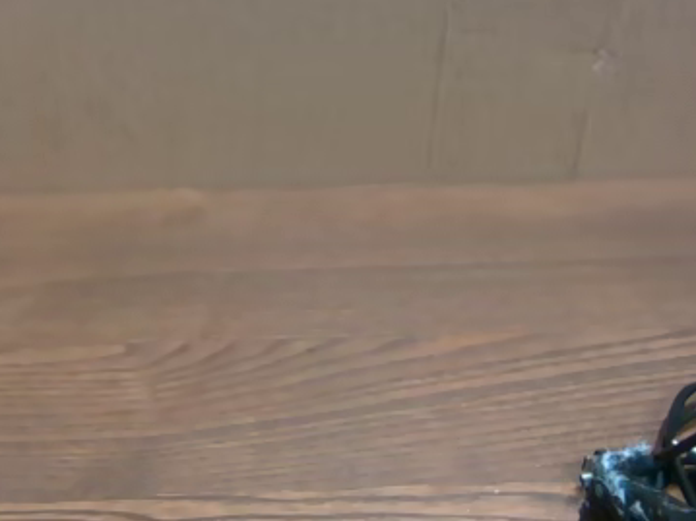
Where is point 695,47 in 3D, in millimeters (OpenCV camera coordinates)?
(313, -194, 607)

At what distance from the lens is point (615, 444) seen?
13.20 inches

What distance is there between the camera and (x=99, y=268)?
470 millimetres

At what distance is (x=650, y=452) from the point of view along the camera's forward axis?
12.78 inches

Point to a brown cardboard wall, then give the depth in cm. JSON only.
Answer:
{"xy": [241, 55], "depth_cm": 56.0}

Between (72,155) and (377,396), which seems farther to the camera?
(72,155)

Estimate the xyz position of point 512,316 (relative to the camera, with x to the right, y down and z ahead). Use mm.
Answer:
(109, 38, 434)

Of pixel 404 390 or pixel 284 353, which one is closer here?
pixel 404 390

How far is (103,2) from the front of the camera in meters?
0.53

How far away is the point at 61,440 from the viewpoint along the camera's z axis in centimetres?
31.6

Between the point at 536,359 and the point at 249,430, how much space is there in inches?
7.11

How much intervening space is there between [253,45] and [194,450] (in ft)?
1.23

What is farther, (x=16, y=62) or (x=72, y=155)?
(x=72, y=155)

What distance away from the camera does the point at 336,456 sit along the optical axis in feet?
1.05

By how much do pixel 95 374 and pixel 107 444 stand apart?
0.197 feet

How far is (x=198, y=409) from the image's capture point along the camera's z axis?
34.2 cm

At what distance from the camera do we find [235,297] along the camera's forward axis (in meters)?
0.44

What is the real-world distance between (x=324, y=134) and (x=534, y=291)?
25.2cm
